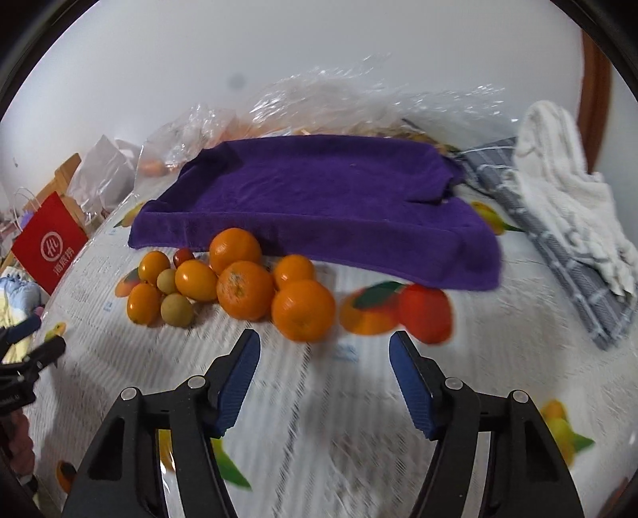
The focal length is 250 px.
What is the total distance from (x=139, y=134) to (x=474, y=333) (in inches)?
31.36

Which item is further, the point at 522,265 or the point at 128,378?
the point at 522,265

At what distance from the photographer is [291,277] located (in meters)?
0.161

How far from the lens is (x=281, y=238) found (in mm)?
198

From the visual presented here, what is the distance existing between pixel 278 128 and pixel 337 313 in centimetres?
32.9

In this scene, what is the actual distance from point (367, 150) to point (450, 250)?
0.215 metres

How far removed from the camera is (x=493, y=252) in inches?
6.51

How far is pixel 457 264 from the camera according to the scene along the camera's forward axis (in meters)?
0.166

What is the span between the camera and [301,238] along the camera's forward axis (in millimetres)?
194

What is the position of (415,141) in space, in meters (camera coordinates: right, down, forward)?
(0.127, -0.180, 0.290)

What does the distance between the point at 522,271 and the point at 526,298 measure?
0.034m

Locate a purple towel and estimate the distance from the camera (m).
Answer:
(319, 199), 0.257 m

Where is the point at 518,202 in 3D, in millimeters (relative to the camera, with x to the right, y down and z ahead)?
(221, -79, 207)

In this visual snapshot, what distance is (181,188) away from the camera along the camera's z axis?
0.270m

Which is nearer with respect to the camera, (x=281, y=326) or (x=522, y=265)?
(x=281, y=326)

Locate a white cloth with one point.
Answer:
[566,179]

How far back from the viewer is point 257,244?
18.7cm

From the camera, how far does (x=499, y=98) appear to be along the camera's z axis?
0.745ft

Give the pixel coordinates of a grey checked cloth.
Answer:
(574, 271)

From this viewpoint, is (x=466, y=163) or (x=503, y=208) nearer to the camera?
(x=503, y=208)
